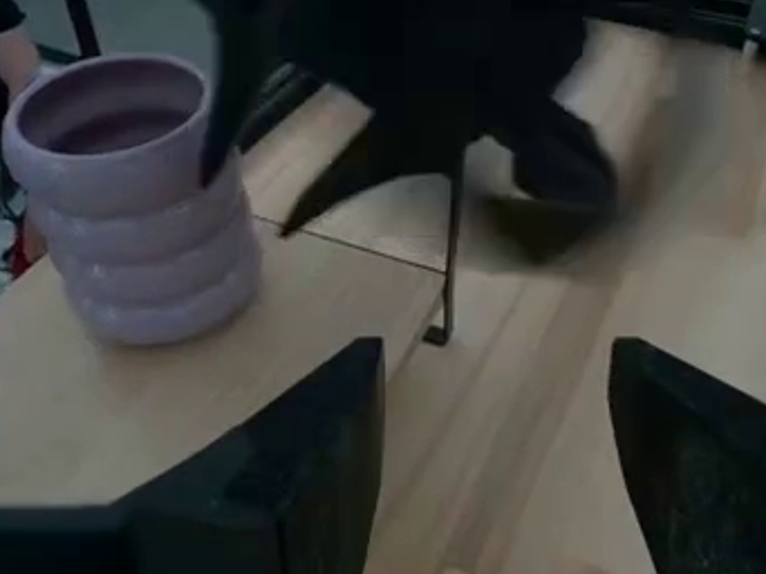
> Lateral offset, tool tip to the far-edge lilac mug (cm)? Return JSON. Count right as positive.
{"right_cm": -12.6}
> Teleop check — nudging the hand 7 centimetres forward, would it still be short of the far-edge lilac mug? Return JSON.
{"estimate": true}
